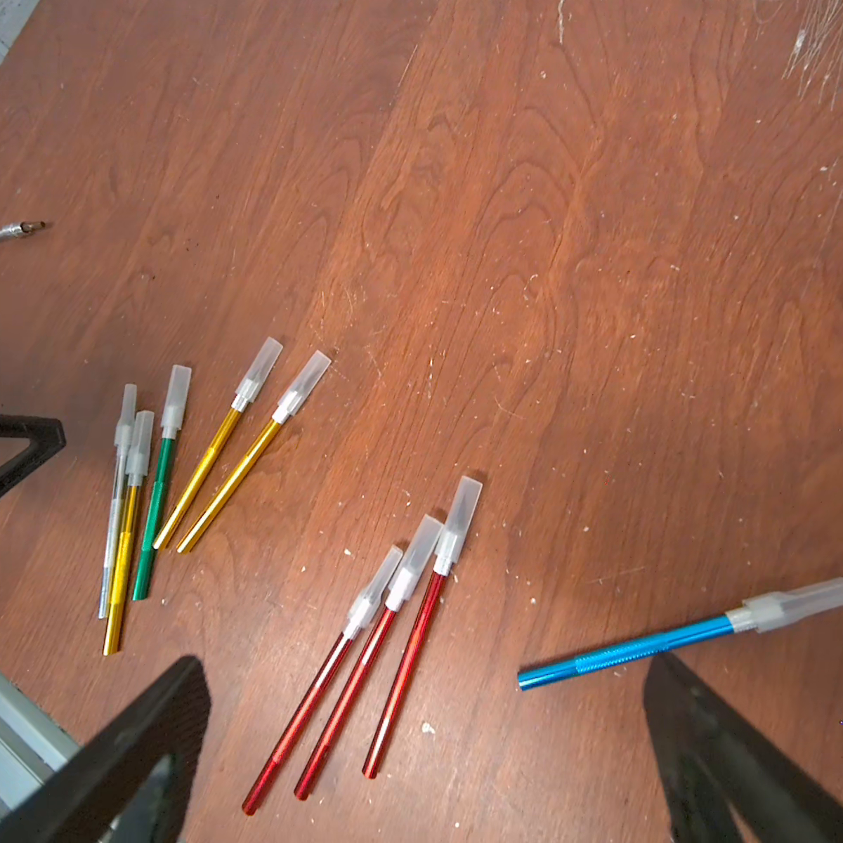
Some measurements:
How far in front of the tool tip does the translucent protective cap at [466, 496] sit along the gripper's pointing direction, ignoring sideways offset?
5.5 inches
Is the pointing axis of your fingers within 1.6 inches of the translucent protective cap at [466, 496]?
no
